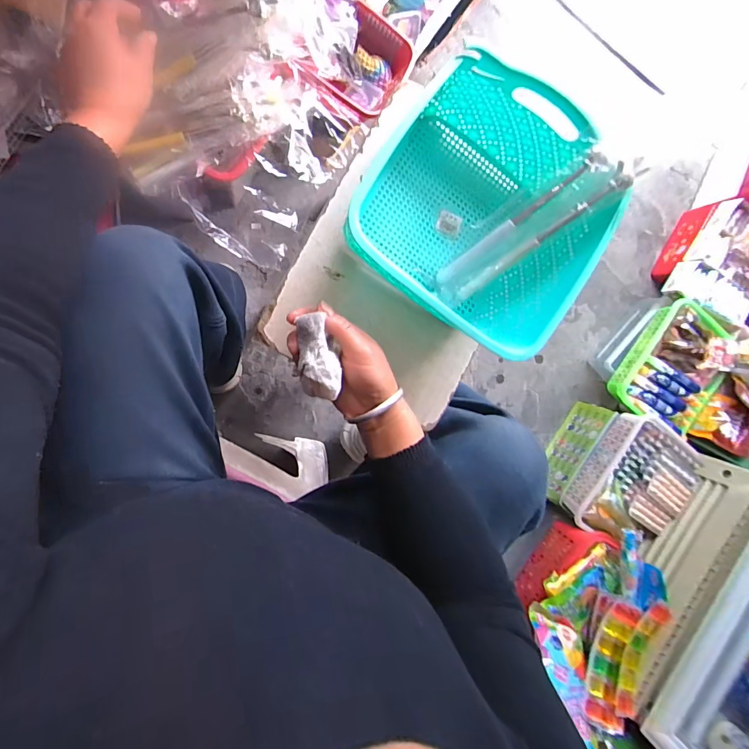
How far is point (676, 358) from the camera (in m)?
0.868
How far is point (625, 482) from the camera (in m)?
0.805
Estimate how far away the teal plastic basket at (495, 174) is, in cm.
40.2
